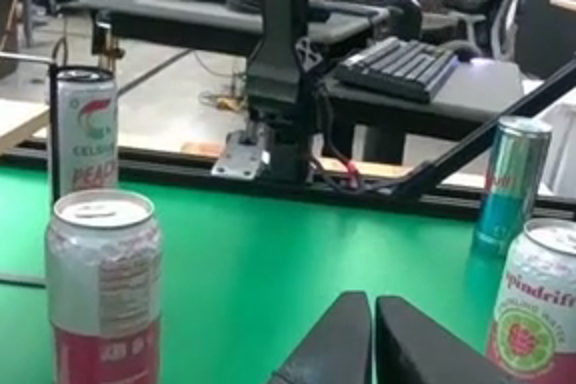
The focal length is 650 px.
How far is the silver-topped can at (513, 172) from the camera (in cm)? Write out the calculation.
Physical size ≈ 13.8 cm
Edge pixels: (495, 253), (526, 118)
Apparent size = √((526 − 495)² + (253 − 118)²) = 139 px
Distance from the camera = focal length × physical size / apparent size = 650 × 13.8 / 139 = 64.5 cm
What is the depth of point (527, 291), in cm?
40.0
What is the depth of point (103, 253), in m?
0.346
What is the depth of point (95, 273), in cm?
34.7
